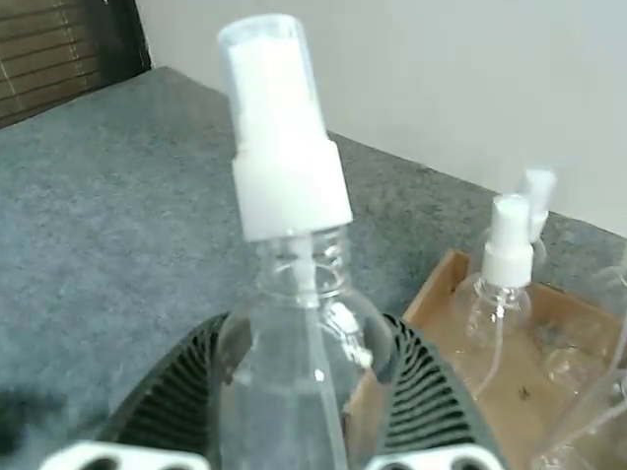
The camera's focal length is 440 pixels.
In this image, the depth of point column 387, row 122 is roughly 0.474 m.
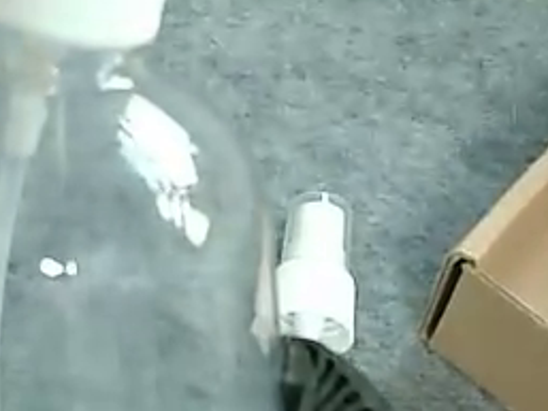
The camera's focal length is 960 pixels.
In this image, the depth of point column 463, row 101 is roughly 0.312 m.
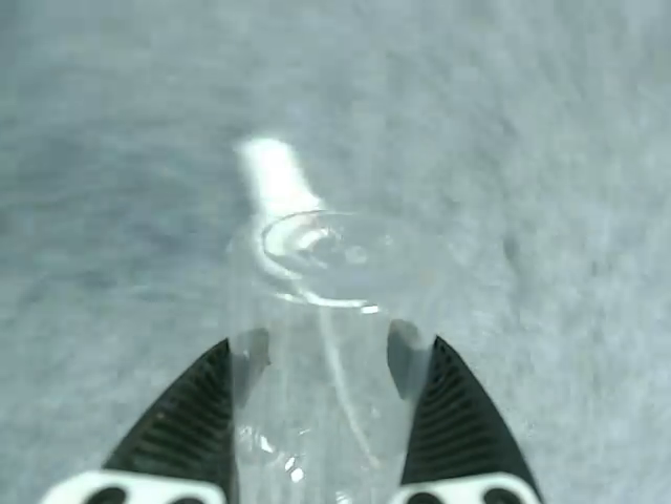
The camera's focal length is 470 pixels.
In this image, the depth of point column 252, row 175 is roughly 0.170 m.
